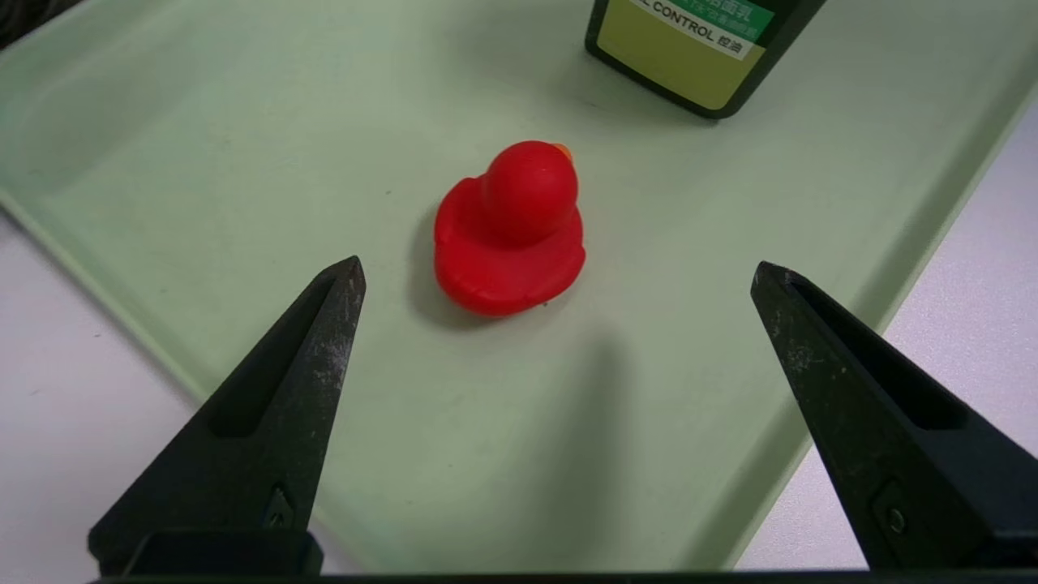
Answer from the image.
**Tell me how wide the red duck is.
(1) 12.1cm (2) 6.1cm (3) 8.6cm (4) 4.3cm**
4

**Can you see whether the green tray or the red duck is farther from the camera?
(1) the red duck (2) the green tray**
2

